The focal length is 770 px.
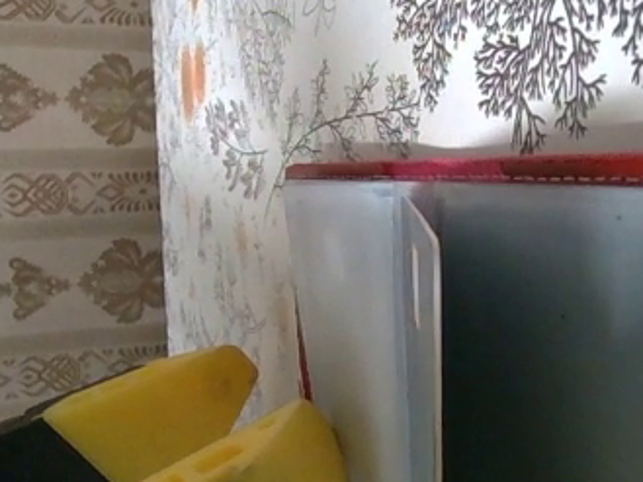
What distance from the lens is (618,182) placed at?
3.11 inches

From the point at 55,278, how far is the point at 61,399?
1.251 ft

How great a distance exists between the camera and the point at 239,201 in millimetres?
300

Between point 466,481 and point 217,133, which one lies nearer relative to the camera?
point 466,481

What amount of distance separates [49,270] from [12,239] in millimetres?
35

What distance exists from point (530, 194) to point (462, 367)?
0.113 feet

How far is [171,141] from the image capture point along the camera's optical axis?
47.4cm

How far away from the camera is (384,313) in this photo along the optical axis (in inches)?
5.38

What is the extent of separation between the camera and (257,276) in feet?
0.91

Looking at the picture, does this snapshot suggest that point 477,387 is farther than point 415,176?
No

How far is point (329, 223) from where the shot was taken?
15.6cm

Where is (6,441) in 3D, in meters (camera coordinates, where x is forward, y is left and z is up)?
(0.236, 0.091, -0.059)

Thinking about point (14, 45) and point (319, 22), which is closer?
point (319, 22)

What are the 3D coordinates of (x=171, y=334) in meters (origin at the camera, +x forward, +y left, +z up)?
(0.545, 0.102, -0.065)

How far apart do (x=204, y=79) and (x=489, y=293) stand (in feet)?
0.90

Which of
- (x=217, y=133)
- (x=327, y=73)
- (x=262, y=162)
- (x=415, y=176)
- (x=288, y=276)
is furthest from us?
(x=217, y=133)

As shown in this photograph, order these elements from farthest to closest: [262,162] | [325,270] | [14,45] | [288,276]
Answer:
[14,45]
[262,162]
[288,276]
[325,270]

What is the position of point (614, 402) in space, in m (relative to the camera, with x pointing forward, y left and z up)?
(0.080, -0.032, -0.018)

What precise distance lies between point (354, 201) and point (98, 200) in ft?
1.66

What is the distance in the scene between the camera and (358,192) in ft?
0.46

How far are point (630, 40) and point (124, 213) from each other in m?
0.57

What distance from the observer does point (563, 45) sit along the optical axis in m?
0.10

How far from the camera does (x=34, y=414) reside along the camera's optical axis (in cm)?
24.3
